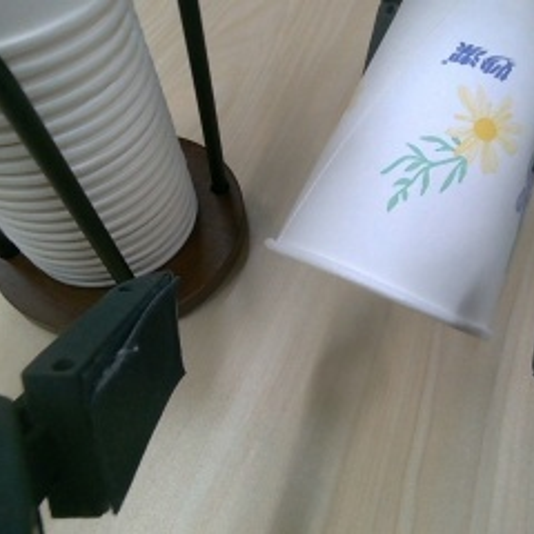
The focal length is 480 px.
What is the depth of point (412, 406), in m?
0.18
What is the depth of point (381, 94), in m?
0.12
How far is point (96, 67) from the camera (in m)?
0.13
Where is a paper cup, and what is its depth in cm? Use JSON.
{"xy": [403, 219], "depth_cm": 10.8}
